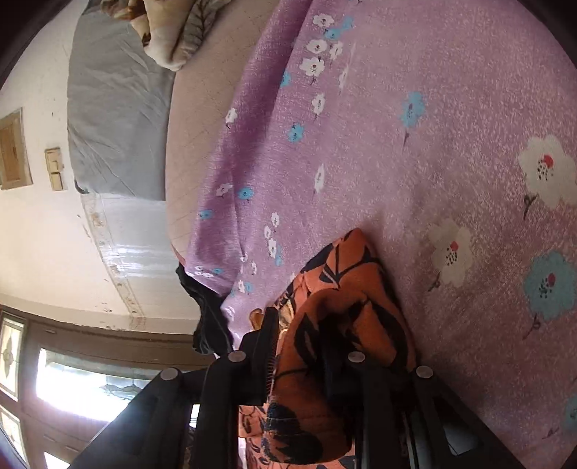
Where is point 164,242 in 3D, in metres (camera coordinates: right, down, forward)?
(-0.482, 0.021, 0.784)

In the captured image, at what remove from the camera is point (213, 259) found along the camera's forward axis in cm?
44.3

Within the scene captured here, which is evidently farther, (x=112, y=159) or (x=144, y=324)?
(x=144, y=324)

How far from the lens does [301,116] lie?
20.6 centimetres

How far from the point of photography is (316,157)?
0.18 metres

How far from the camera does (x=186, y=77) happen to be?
0.25 m

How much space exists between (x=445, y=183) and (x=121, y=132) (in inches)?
22.17

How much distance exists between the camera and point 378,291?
96 mm

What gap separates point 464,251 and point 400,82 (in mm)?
94

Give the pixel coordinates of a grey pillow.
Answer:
(114, 116)

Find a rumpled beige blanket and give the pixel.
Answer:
(165, 35)

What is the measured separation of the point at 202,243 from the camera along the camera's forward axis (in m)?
0.40

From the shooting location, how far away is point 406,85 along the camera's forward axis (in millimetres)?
88

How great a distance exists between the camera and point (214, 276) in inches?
19.28

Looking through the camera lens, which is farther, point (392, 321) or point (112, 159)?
point (112, 159)

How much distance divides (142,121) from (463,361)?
56.0 centimetres

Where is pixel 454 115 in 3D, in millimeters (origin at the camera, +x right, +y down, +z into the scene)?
(67, -51, 65)

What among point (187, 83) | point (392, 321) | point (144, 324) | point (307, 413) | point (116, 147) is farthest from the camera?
point (144, 324)

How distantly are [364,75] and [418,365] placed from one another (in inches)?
6.85
